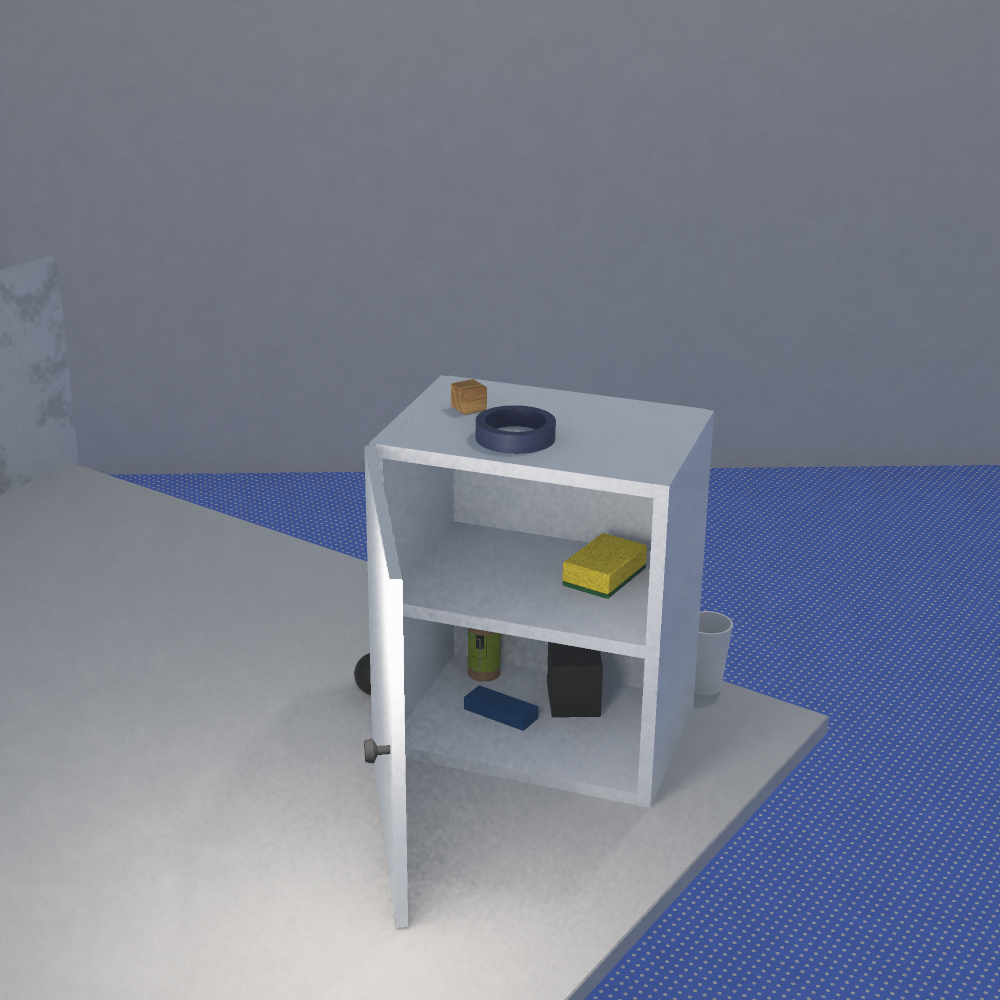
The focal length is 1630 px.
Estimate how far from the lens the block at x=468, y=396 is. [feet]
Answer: 6.8
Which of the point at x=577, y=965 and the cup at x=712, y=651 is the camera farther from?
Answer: cup at x=712, y=651
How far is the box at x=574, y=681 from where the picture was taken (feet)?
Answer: 7.3
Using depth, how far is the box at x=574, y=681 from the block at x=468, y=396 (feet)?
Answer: 1.4
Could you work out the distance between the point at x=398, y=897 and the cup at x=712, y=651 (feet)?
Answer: 2.1
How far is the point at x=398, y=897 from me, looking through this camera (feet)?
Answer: 6.0
